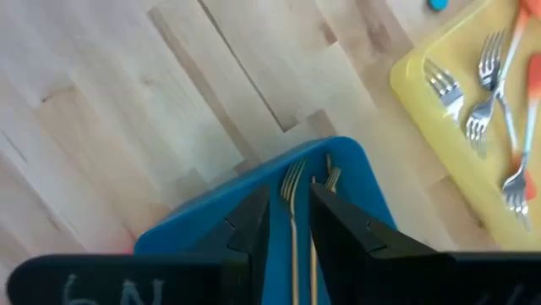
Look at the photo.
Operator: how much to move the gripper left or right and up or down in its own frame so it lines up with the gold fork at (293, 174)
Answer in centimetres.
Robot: 1.2 cm to the right and 5.5 cm down
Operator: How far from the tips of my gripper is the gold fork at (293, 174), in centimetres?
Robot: ~15.2 cm
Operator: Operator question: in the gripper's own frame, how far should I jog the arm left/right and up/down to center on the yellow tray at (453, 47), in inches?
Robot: 6.4 in to the right and 2.3 in up
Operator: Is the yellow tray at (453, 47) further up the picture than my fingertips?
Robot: yes
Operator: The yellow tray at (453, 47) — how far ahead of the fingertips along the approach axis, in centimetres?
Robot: ~17.8 cm
